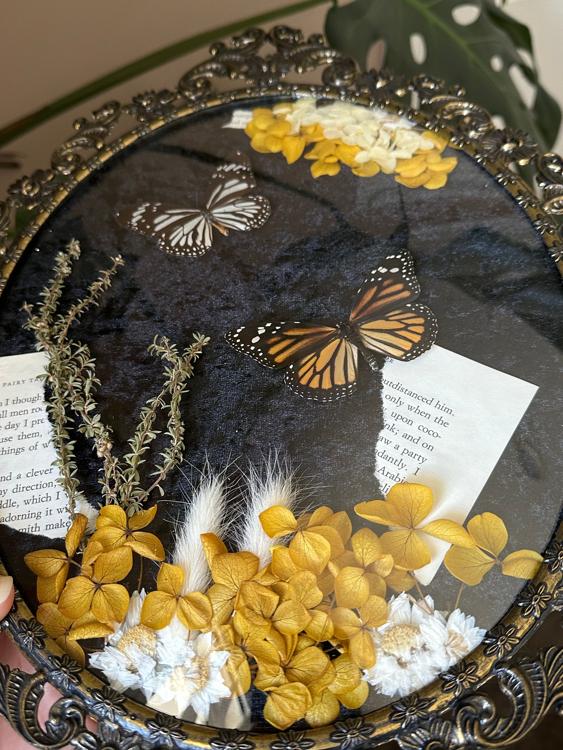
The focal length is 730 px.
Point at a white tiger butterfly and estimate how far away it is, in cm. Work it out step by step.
Pixel: (202, 220)
Edge pixels: (128, 228), (260, 195)
Size in the image = √((260 - 128)² + (228 - 195)²) = 136 px
Physical size ≈ 5.8 cm
Depth = focal length × physical size / size in the image = 730 × 5.8 / 136 = 31.1 cm
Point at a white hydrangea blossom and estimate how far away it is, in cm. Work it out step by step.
Pixel: (359, 129)
Edge pixels: (276, 106), (429, 150)
Size in the image = √((429 - 276)² + (150 - 106)²) = 159 px
Physical size ≈ 7.0 cm
Depth = focal length × physical size / size in the image = 730 × 7.0 / 159 = 32.1 cm
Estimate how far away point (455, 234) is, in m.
0.29
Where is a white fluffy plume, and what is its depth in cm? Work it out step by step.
Pixel: (197, 526)
Edge pixels: (186, 592), (211, 471)
Size in the image = √((211 - 186)² + (592 - 471)²) = 124 px
Physical size ≈ 4.3 cm
Depth = focal length × physical size / size in the image = 730 × 4.3 / 124 = 25.3 cm
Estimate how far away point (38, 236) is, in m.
0.31
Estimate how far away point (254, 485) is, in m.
0.26
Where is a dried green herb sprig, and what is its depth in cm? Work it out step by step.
Pixel: (82, 390)
Edge pixels: (57, 255), (140, 507)
Size in the image = √((140 - 57)² + (507 - 255)²) = 265 px
Physical size ≈ 10.0 cm
Depth = focal length × physical size / size in the image = 730 × 10.0 / 265 = 27.5 cm
